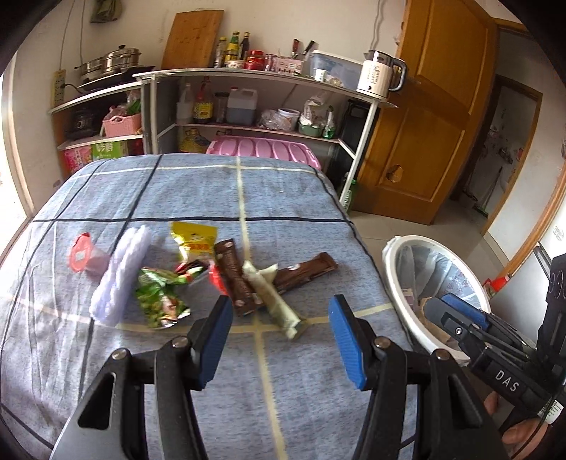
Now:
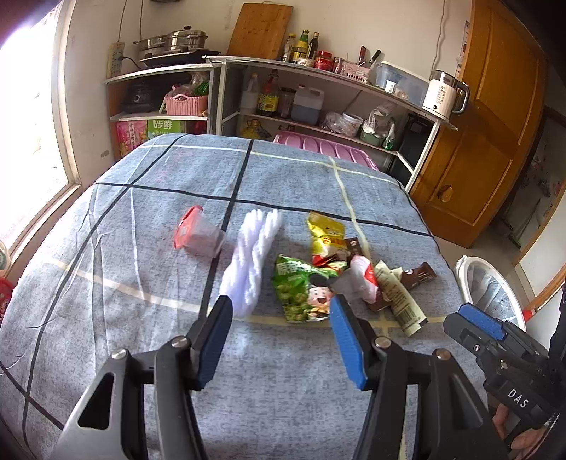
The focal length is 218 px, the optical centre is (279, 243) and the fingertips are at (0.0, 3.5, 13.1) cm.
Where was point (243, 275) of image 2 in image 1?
[107, 290]
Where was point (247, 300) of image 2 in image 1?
[107, 312]
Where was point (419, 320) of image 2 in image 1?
[293, 323]
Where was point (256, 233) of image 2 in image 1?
[124, 250]
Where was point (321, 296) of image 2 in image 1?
[170, 304]
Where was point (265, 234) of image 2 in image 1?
[130, 250]
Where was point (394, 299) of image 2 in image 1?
[266, 300]
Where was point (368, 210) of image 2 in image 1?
[264, 205]
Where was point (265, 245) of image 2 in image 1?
[129, 260]
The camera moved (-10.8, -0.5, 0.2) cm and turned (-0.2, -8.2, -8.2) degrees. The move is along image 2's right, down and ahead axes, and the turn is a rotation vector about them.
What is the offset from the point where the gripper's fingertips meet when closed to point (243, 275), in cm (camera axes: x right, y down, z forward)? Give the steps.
In image 1: (107, 290)
Lens distortion: too large to triangulate
Estimated depth ≈ 16.5 cm
Right of the camera = (x − centre x) × depth ÷ focal length = (243 − 279) × 16.5 ÷ 218 = -2.7 cm
Down from the camera = (y − centre y) × depth ÷ focal length = (275 − 243) × 16.5 ÷ 218 = 2.4 cm
From the fingertips = (right, down, depth) − fingertips = (-2.7, 2.4, 16.5) − (0.0, 3.5, 13.1) = (-2.7, -1.1, 3.4) cm
Between the fingers? no
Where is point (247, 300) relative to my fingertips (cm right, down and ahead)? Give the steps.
In image 1: (107, 312)
Lens distortion: too large to triangulate
Estimated depth ≈ 15.4 cm
Right of the camera ≈ -2.4 cm
Down from the camera ≈ 4.2 cm
From the fingertips = (right, down, depth) − fingertips = (-2.4, 4.2, 15.4) − (0.0, 3.5, 13.1) = (-2.4, 0.7, 2.3) cm
Between the fingers? no
